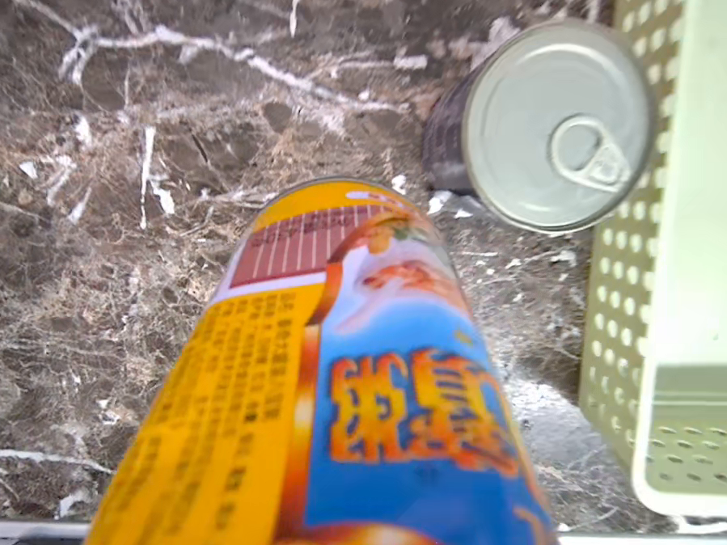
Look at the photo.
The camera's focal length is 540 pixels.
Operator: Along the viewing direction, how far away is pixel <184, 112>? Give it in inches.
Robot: 12.1
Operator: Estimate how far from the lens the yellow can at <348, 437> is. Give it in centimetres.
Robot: 6.9
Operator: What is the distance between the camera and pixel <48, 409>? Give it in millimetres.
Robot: 327
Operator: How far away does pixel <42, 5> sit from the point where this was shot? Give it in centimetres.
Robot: 29.4
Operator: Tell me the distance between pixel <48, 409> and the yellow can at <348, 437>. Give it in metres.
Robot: 0.330
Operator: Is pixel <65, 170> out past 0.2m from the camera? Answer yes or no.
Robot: yes
